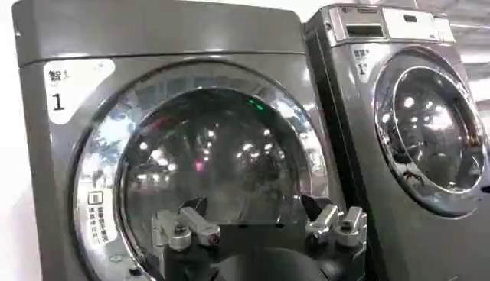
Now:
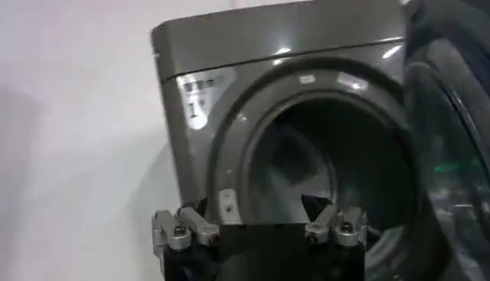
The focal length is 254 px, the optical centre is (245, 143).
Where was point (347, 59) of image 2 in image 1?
[240, 66]
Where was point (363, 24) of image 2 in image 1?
[260, 34]
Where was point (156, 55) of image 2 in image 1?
[16, 34]
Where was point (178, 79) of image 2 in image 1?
[43, 64]
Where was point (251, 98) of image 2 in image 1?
[129, 94]
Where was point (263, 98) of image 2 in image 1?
[143, 96]
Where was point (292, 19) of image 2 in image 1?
[186, 18]
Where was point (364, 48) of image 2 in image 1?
[258, 57]
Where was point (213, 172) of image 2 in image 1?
[76, 173]
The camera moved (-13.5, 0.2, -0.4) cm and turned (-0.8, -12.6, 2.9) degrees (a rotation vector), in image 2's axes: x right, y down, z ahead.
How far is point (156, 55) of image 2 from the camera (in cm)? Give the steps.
Same point in image 1: (16, 34)
Lens distortion: small
Corrected for the turn = (16, 34) rotated by (0.8, 12.6, -2.9) degrees = (97, 55)
Parallax in x = 97 - 156 = -59 px
Pixels from centre = 97 - 245 = -148 px
Depth = (focal length × move right - pixels from centre × move ahead) / parallax = (254 × (-13.5) - (-148) × (-0.4)) / (-59) = (-3429 - 59.2) / (-59) = -3488.2 / (-59) = 59.1 cm
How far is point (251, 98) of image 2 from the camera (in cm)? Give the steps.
Same point in image 1: (129, 94)
Lens distortion: small
Corrected for the turn = (129, 94) rotated by (0.8, 12.6, -2.9) degrees = (189, 98)
Parallax in x = 189 - 251 = -62 px
Pixels from centre = 189 - 245 = -56 px
Depth = (focal length × move right - pixels from centre × move ahead) / parallax = (254 × (-13.5) - (-56) × (-0.4)) / (-62) = (-3429 - 22.4) / (-62) = -3451.4 / (-62) = 55.7 cm
